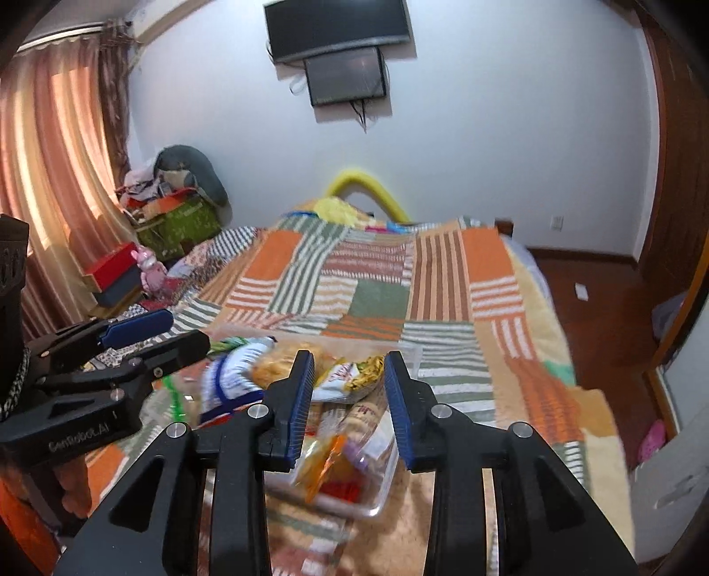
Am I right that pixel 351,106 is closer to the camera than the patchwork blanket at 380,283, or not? No.
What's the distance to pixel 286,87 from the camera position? 117.7 cm.
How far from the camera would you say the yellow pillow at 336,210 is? 83.5 cm.
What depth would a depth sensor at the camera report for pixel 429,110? 112.8 cm.
